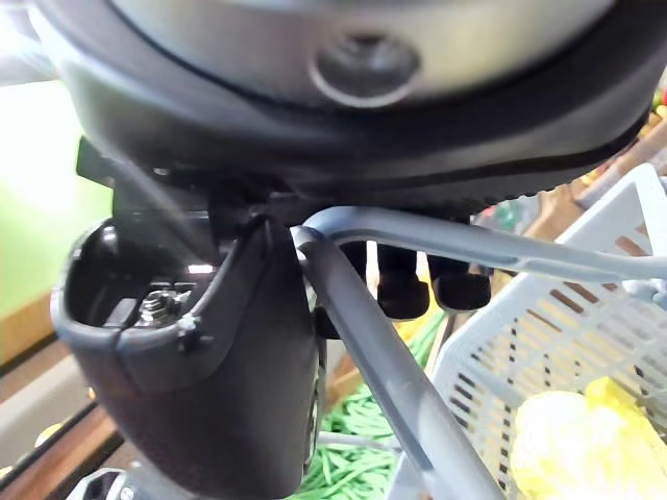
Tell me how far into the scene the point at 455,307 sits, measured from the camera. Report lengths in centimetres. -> 11.7
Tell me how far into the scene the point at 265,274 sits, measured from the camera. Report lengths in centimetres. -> 6.1
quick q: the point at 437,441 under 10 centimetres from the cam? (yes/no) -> yes
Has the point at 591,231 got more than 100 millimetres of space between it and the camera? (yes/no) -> yes
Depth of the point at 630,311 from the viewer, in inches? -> 8.8
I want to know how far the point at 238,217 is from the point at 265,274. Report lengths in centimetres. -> 1.2
